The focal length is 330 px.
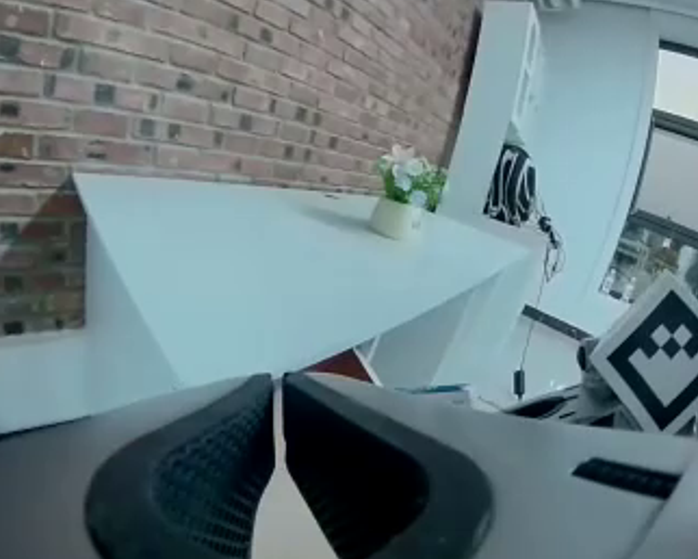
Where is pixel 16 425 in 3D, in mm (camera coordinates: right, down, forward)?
(-776, 411, 532)

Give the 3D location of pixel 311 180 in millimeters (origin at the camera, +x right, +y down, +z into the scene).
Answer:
(-115, -317, 1021)

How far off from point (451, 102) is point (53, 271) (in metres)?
1.836

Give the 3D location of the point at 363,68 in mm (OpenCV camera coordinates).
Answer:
(76, -700, 975)

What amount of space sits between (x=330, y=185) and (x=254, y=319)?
0.906 meters

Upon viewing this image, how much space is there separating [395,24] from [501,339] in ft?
4.763

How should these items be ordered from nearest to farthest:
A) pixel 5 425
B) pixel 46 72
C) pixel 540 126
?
pixel 46 72 < pixel 5 425 < pixel 540 126

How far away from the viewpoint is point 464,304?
0.921m

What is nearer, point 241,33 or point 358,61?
point 241,33

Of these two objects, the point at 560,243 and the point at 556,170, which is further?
the point at 556,170

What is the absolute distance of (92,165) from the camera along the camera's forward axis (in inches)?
19.39

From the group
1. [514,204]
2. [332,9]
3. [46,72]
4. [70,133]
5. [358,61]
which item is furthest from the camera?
[514,204]

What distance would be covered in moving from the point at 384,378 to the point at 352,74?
1002 millimetres

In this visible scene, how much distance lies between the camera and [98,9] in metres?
0.355

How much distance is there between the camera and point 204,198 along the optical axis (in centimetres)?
57.9

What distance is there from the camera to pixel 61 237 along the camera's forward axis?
0.503 meters

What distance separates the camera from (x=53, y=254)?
503 mm

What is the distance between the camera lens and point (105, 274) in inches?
14.80

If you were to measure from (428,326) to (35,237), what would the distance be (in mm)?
1018

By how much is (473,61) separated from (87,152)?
1.960 metres

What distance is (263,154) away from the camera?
825mm

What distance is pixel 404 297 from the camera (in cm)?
42.5

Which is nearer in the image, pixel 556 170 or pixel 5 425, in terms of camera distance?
pixel 5 425
